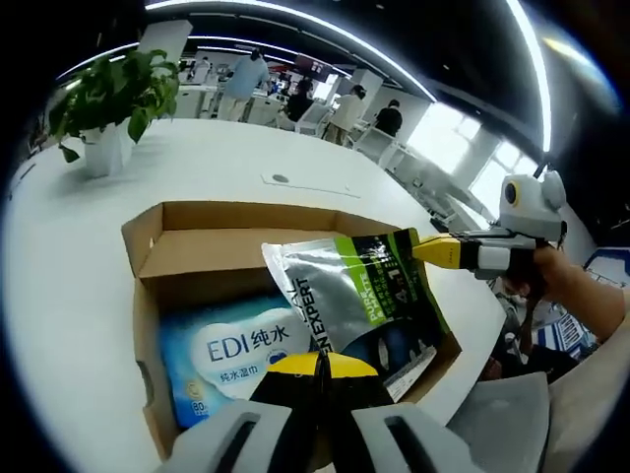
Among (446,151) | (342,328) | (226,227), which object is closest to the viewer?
(342,328)

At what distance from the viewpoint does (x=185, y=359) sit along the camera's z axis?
0.422ft

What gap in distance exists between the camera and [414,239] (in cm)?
18.6

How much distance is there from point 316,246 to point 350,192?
19.13 inches

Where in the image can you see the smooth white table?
(69,276)

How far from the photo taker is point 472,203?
344.8cm

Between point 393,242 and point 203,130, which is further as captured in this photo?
point 203,130

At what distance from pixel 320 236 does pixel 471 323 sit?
1.366 feet

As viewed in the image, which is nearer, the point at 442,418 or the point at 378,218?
the point at 442,418

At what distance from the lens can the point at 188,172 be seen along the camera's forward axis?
0.351 meters

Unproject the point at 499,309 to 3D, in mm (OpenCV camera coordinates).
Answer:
(639, 191, 542)

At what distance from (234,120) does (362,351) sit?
2892 mm

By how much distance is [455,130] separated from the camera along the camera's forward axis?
342.1cm

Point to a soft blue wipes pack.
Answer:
(231,356)

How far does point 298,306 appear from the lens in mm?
121

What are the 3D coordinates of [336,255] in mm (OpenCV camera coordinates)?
(8, -1, 154)

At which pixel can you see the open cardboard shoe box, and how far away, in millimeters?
(197, 236), 213 millimeters

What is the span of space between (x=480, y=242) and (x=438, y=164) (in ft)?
16.446

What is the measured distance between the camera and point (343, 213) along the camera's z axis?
367 mm

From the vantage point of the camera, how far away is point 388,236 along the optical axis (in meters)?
0.186

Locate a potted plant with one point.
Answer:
(110, 108)
